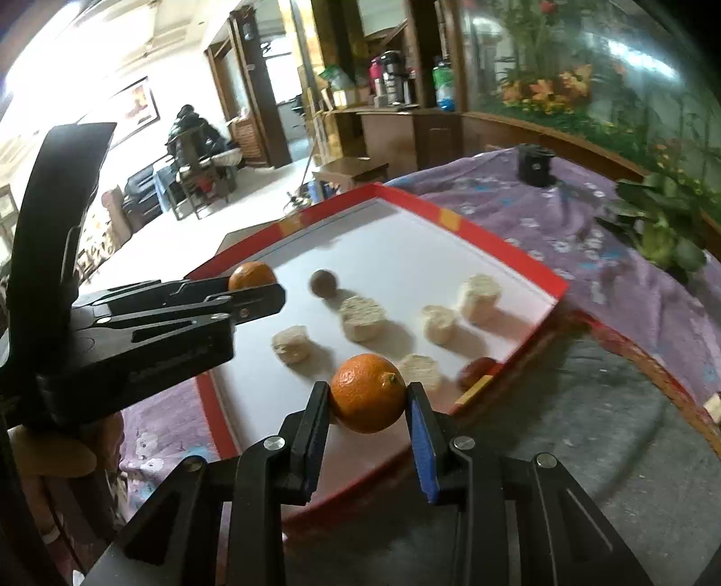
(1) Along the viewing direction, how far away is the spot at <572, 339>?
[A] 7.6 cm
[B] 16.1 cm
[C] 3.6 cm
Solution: B
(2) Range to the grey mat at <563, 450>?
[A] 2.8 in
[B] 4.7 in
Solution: B
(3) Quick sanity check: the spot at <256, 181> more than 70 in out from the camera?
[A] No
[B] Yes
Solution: B
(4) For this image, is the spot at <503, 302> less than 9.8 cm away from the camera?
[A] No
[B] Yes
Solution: A
